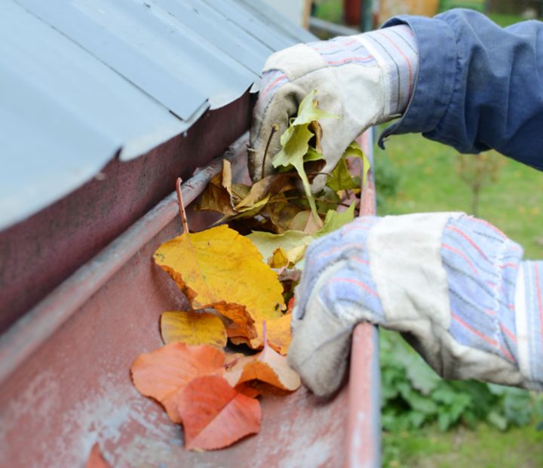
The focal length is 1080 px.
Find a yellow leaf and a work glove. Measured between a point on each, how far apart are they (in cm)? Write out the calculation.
Yellow leaf: at (223, 273), depth: about 81.5 cm
Work glove: at (339, 90), depth: about 94.4 cm
Difference in the image plane: about 18.3 cm
Depth difference = 94.4 - 81.5 = 12.9 cm
Distance = sqrt(difference in the image plane^2 + depth difference^2) = sqrt(18.3^2 + 12.9^2) = 22.4 cm
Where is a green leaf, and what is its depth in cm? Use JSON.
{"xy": [296, 157], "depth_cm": 89.8}
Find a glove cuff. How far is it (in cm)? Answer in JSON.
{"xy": [394, 63], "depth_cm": 99.3}
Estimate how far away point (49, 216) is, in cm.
67.6
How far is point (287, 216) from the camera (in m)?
0.94
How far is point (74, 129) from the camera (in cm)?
64.4
